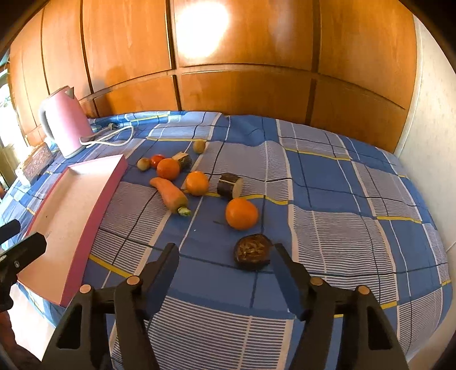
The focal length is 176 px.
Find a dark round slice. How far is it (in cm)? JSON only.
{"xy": [253, 251], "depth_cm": 17.2}
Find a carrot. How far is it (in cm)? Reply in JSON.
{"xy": [171, 195], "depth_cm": 23.1}
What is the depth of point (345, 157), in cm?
32.5
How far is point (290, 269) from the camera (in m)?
0.082
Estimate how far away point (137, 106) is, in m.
0.487
